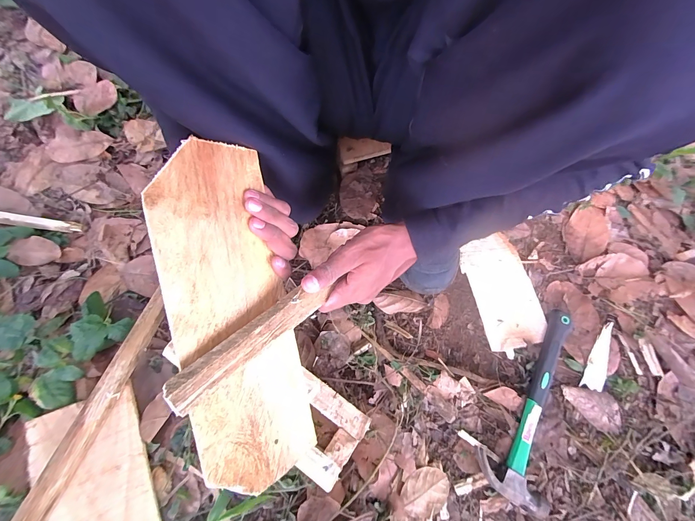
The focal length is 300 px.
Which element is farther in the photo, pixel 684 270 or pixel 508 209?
pixel 684 270

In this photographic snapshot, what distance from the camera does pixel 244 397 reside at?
269mm

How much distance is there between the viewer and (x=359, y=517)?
14.09 inches

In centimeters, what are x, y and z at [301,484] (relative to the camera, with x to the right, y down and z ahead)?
(-5.7, 27.6, 37.3)

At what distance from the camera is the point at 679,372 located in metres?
0.421

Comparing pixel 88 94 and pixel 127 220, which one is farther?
pixel 88 94

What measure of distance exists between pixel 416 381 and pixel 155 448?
351 millimetres

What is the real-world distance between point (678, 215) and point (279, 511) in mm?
796

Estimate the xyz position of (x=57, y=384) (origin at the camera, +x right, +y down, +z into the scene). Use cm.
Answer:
(-37.3, 16.0, 39.0)

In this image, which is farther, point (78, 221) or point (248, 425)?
point (78, 221)

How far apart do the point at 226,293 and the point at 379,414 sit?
284 millimetres

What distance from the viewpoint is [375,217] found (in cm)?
53.1

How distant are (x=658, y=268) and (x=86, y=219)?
38.03 inches

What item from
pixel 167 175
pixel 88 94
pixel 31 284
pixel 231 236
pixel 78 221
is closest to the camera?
pixel 167 175

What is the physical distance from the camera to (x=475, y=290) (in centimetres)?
50.0

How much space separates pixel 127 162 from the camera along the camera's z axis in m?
0.571

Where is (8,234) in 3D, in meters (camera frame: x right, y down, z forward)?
(-0.520, -0.040, 0.466)

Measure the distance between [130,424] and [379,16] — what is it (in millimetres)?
544

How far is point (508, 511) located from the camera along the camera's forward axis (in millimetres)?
382

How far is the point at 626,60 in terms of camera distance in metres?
0.107

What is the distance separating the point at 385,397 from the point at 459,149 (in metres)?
0.346

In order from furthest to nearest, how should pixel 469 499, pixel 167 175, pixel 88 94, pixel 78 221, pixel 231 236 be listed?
pixel 88 94 → pixel 78 221 → pixel 469 499 → pixel 231 236 → pixel 167 175

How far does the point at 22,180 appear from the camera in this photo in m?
0.537
